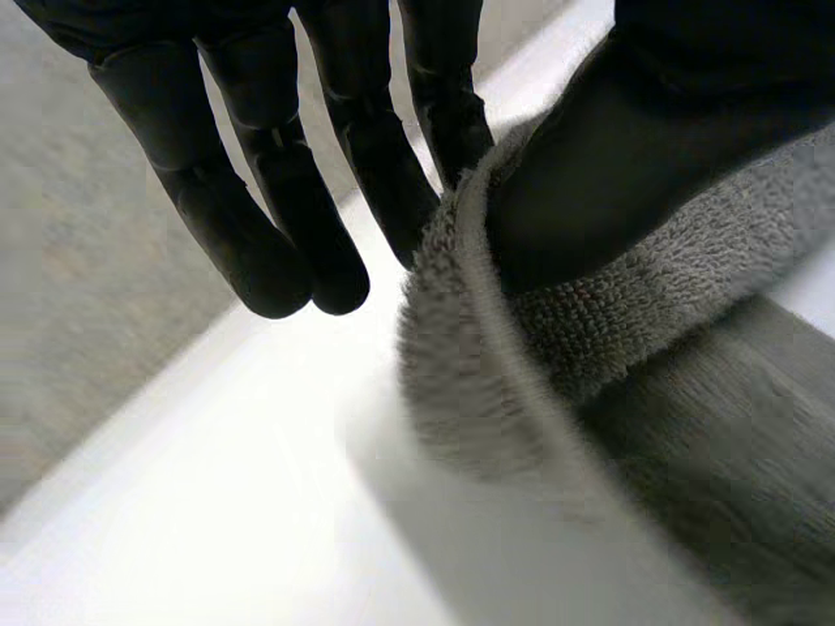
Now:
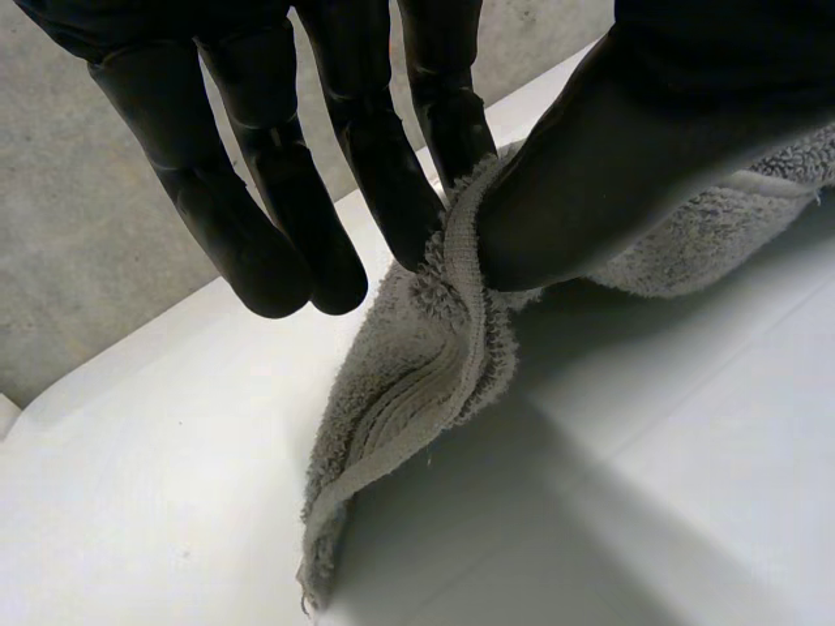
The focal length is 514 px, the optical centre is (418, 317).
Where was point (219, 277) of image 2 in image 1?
[178, 356]
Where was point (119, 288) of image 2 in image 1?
[71, 389]
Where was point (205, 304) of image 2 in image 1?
[162, 392]
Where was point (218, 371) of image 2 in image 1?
[169, 481]
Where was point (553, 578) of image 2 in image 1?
out of view
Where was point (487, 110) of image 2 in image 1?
hidden
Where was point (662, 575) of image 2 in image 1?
out of view
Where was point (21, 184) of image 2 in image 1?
out of view
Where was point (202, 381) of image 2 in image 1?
[153, 497]
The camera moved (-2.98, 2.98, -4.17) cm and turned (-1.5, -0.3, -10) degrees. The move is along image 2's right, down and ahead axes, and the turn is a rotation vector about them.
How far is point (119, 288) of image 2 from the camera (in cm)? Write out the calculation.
In image 1: (71, 389)
Lens distortion: small
Without the rotation = (71, 389) rotated by (1.5, 0.3, 10) degrees = (69, 314)
Parallax in x = 69 - 119 = -50 px
Pixels from centre = 69 - 418 = -349 px
Depth = (focal length · move right - pixels from centre · move ahead) / parallax = (514 · (-2.98) - (-349) · (-4.17)) / (-50) = (-1531.72 - 1455.33) / (-50) = -2987.05 / (-50) = 59.7 cm
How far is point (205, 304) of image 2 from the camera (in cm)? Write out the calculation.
In image 1: (162, 392)
Lens distortion: small
Without the rotation = (162, 392) rotated by (1.5, 0.3, 10) degrees = (158, 333)
Parallax in x = 158 - 205 = -47 px
Pixels from centre = 158 - 418 = -260 px
Depth = (focal length · move right - pixels from centre · move ahead) / parallax = (514 · (-2.98) - (-260) · (-4.17)) / (-47) = (-1531.72 - 1084.2) / (-47) = -2615.92 / (-47) = 55.7 cm
